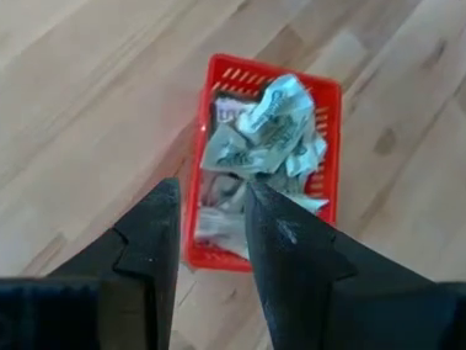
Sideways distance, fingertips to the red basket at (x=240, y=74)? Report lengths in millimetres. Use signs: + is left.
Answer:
-36
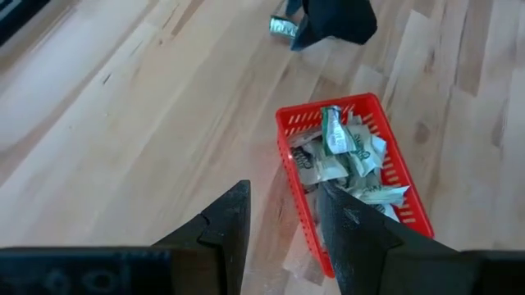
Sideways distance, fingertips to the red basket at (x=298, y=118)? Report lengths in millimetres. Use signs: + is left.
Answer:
-23
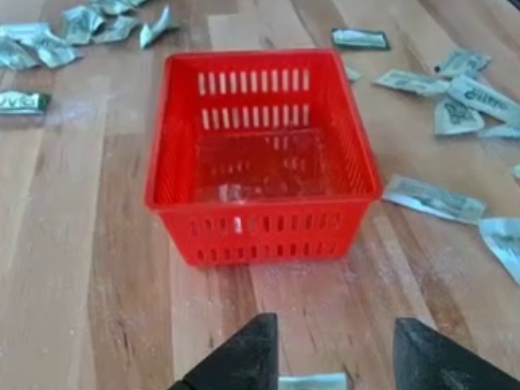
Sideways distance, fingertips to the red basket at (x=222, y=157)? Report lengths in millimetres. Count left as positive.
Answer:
62
